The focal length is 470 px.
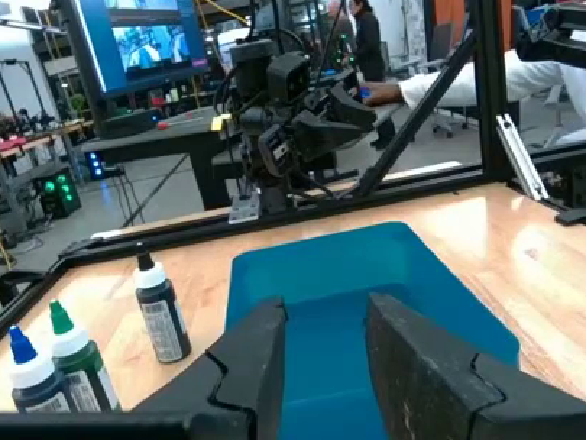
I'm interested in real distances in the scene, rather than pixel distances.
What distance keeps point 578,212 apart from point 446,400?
1.954 feet

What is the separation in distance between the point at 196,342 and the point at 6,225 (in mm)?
3695

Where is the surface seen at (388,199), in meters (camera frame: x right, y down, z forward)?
(0.149, -0.033, 0.743)

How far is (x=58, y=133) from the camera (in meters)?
3.943

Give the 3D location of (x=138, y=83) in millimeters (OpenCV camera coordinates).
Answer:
(-434, -382, 1295)

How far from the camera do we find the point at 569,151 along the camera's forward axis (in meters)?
0.712

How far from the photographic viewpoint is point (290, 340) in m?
0.442

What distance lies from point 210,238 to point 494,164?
1.490ft

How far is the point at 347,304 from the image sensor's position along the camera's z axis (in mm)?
482

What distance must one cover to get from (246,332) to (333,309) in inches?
15.91

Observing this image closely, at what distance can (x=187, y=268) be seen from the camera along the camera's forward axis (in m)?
0.659

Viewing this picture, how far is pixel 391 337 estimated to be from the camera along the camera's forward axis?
0.086 m

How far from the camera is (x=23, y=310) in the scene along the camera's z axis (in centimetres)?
61.9

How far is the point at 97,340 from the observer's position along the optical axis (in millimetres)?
508

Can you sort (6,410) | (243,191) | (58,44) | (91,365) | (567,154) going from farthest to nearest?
(58,44) → (243,191) → (567,154) → (6,410) → (91,365)

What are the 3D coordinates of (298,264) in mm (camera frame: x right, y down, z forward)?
(6, 47, 500)

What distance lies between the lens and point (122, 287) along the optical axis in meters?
0.634

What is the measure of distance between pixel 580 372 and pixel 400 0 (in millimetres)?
3896

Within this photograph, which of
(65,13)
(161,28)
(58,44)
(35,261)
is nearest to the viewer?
(65,13)

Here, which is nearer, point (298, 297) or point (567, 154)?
point (298, 297)

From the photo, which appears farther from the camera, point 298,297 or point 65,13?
point 65,13

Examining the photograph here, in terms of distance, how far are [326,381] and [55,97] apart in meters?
4.739

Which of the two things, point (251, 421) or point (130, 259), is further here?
point (130, 259)
